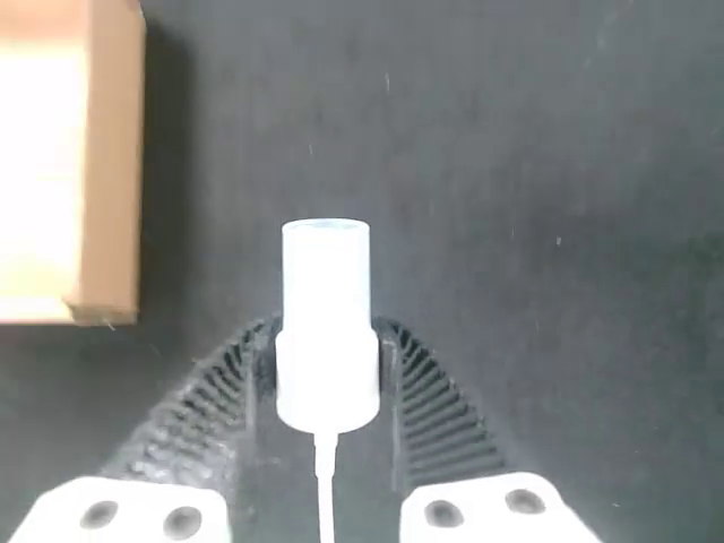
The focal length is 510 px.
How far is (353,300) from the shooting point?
0.375ft

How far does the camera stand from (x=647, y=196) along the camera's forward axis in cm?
24.1

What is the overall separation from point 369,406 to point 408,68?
0.195 meters

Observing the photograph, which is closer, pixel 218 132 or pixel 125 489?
pixel 125 489

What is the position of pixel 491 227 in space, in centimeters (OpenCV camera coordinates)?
(6.6, -1.9, 24.7)

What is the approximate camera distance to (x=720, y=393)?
0.753 ft

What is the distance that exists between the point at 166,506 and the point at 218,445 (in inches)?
0.61

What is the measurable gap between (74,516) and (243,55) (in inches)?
9.60

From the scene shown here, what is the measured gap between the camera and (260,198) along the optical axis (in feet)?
0.853

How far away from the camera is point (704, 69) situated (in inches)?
9.63

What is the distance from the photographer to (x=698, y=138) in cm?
24.1

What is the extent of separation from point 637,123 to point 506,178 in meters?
0.066

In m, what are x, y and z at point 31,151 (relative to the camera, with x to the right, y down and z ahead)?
(-0.171, -0.061, 0.273)

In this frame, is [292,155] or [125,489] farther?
[292,155]

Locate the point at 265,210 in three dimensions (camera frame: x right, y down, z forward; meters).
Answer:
(-0.045, -0.028, 0.259)

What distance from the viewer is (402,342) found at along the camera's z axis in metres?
0.119

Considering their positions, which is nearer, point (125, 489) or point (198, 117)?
point (125, 489)

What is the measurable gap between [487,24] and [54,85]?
227 mm

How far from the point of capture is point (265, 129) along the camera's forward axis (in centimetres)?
26.3

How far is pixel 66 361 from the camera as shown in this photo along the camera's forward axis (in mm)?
263

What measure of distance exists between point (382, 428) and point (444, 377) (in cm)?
14.6
